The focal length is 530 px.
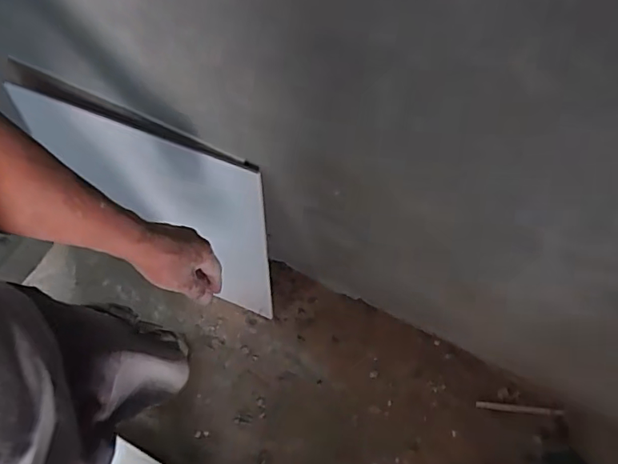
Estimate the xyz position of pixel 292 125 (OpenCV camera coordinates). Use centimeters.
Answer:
(-2.0, -12.9, 64.5)

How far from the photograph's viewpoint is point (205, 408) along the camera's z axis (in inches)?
45.17

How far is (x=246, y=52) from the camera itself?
571 mm

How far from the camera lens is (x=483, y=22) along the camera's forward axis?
0.397 meters

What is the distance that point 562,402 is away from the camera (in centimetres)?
108.7

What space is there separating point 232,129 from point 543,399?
838mm

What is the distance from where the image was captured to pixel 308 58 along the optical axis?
52.7cm

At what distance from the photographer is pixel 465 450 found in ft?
3.577

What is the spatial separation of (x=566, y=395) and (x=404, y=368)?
1.053 feet

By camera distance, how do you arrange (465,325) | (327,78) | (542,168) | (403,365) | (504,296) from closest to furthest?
1. (542,168)
2. (327,78)
3. (504,296)
4. (465,325)
5. (403,365)

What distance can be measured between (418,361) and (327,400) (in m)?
0.214

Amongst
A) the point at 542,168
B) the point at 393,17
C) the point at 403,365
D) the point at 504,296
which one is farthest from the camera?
the point at 403,365

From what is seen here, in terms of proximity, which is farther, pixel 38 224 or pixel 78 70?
pixel 78 70

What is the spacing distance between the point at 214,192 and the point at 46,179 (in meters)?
0.459

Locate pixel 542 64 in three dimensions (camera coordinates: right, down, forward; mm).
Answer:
(178, -128, 407)

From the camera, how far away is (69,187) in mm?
451

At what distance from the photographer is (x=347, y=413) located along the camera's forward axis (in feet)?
3.738

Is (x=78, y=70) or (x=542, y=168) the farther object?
(x=78, y=70)

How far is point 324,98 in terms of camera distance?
1.880 feet

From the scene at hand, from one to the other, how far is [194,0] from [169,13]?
6.1 cm

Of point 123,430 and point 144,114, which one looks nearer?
point 144,114

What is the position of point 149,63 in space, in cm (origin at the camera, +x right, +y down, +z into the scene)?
(-21.5, -22.7, 71.6)

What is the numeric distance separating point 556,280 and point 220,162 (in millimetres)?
503
